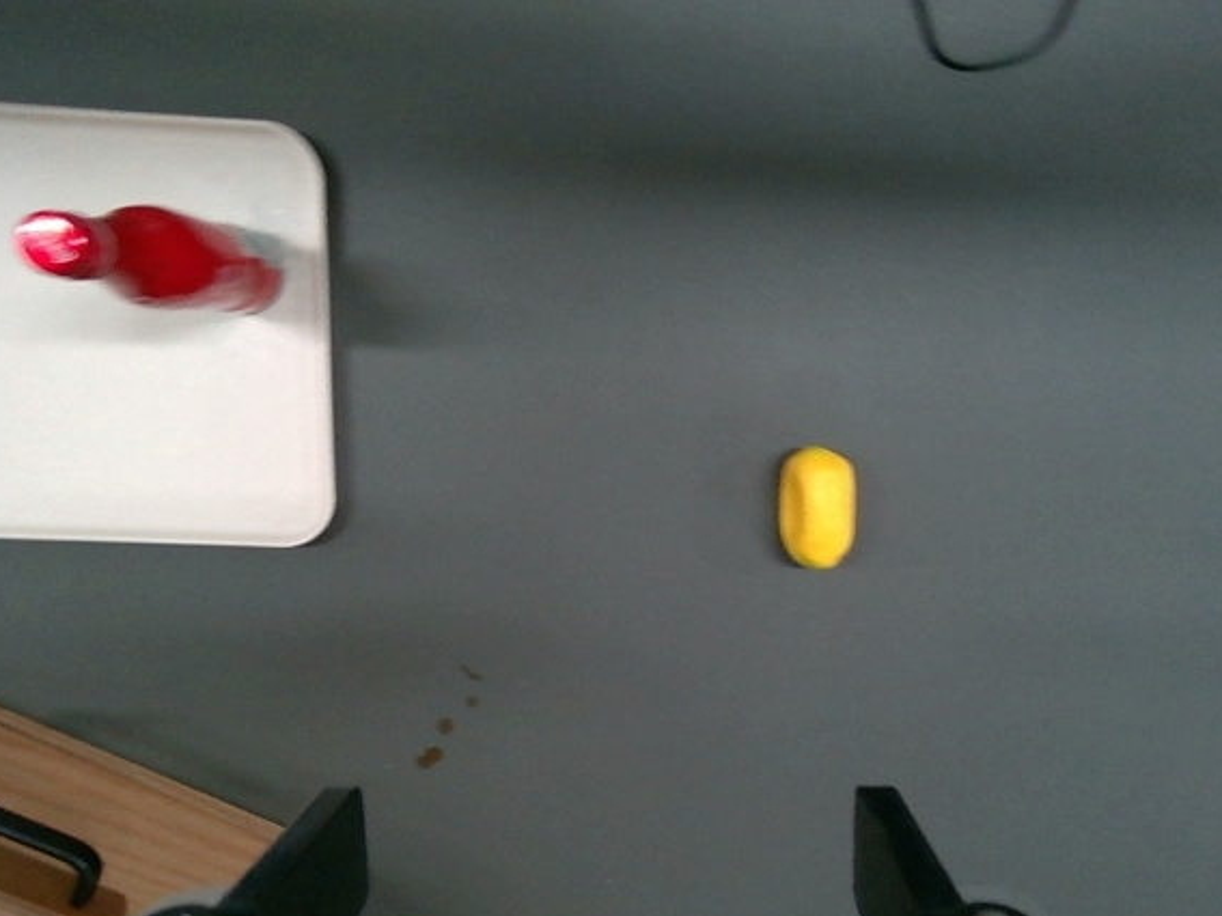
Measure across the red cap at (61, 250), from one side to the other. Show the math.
Real size: about 2.7 cm
Edge pixels: (56, 274), (71, 214)
Size in pixels = sqrt((71 - 56)^2 + (274 - 214)^2) = 62 px
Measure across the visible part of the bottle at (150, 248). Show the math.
Real size: about 4.8 cm
Edge pixels: (133, 301), (164, 209)
Size in pixels = sqrt((164 - 133)^2 + (301 - 209)^2) = 97 px
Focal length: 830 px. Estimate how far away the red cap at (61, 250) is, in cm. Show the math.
Distance = focal length * real size / size in pixels = 830 * 2.7 / 62 = 36.1 cm
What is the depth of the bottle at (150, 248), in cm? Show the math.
Distance = focal length * real size / size in pixels = 830 * 4.8 / 97 = 41.1 cm
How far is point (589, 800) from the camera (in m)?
0.620
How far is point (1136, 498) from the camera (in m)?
0.594
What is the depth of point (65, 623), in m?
0.569
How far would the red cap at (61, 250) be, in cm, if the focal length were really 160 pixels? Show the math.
Distance = focal length * real size / size in pixels = 160 * 2.7 / 62 = 7.0 cm
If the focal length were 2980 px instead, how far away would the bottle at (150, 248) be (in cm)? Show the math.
Distance = focal length * real size / size in pixels = 2980 * 4.8 / 97 = 147.5 cm
